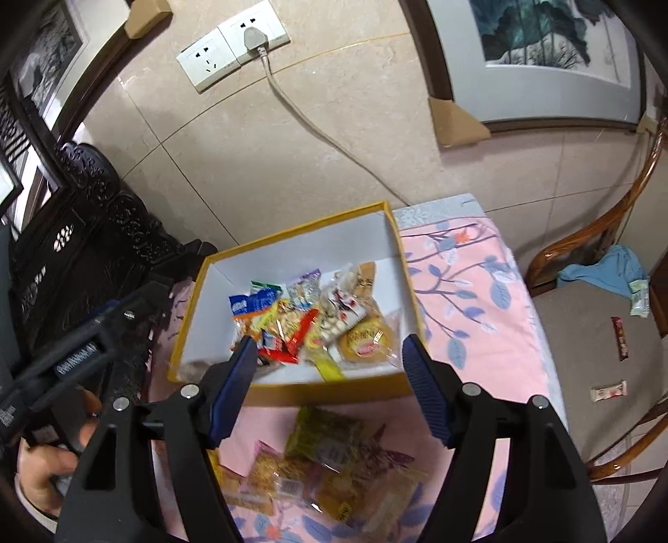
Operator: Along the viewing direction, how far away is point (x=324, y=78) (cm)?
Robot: Around 30.9 cm.
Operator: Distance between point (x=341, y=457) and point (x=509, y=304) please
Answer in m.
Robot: Around 0.296 m.
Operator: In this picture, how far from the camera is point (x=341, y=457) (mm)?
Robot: Around 237 mm.
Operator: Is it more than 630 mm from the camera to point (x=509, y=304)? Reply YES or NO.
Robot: NO.
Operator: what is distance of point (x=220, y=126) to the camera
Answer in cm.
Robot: Around 36.0 cm.
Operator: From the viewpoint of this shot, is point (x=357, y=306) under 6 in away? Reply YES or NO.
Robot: NO.
